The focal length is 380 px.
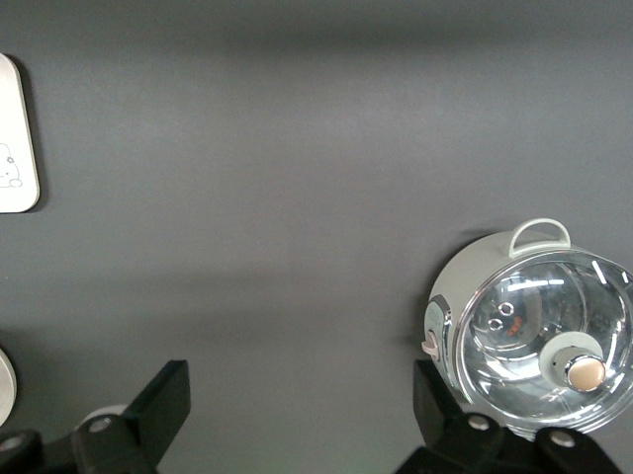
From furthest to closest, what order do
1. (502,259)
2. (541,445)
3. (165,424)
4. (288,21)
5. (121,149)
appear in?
(121,149) > (288,21) > (502,259) > (165,424) > (541,445)

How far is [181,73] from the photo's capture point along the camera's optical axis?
0.525 metres

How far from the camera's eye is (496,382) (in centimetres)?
49.6

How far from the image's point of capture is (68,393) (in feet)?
2.029

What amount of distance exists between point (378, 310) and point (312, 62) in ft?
1.216

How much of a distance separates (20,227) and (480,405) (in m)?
0.691

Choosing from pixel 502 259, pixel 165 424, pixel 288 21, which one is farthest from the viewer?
pixel 288 21

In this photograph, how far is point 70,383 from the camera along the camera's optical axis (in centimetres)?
61.5

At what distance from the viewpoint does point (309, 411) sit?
0.620m

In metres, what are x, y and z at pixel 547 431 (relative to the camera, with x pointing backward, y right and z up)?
(-0.102, 0.062, -0.052)

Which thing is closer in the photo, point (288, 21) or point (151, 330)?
point (288, 21)

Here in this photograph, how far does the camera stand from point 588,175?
544mm

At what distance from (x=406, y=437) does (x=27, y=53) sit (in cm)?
80.7

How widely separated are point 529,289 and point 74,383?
0.709 m

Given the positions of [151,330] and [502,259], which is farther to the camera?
[151,330]

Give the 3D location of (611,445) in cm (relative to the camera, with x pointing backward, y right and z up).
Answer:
(-62.8, 48.3, -34.3)

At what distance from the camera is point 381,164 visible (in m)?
0.545

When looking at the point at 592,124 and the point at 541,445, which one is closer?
the point at 541,445

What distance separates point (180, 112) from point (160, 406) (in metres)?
0.491

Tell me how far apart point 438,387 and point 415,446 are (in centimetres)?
59.8

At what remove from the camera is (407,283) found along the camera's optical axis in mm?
578

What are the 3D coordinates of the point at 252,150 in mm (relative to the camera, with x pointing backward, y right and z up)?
(-543, -94, 125)

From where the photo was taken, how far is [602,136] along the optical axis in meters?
0.534
